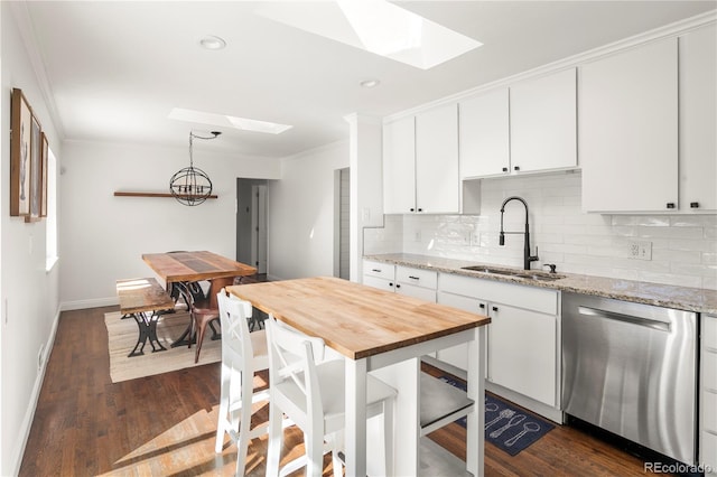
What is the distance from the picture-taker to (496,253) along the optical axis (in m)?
3.46

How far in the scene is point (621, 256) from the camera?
2652 millimetres

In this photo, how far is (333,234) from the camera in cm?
598

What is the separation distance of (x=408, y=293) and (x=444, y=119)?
1.60 meters

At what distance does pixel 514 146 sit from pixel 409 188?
3.93 ft

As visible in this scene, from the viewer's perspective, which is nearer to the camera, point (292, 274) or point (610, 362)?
point (610, 362)

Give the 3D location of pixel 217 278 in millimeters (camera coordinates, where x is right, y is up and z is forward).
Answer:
(-1345, -380, 3793)

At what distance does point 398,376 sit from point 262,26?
200 cm

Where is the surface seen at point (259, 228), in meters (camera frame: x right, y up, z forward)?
(-2.09, 0.20, 8.37)

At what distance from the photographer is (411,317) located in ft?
5.80

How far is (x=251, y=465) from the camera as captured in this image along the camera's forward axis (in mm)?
2061

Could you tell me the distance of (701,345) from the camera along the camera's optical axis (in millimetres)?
1864

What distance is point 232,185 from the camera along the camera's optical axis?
673 cm

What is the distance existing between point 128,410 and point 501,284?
2669mm

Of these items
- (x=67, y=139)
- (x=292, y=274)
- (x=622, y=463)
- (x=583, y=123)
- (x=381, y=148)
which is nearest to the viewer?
(x=622, y=463)

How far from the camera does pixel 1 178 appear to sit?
69.2 inches

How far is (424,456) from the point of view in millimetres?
1949

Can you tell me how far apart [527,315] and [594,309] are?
423mm

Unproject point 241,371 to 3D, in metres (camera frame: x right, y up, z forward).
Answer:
(-0.57, -0.65, 1.94)

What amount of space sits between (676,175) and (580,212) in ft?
2.29

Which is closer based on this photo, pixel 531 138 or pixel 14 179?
pixel 14 179

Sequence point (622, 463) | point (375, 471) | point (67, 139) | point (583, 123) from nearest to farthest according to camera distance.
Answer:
point (375, 471), point (622, 463), point (583, 123), point (67, 139)

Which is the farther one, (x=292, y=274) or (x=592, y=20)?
(x=292, y=274)
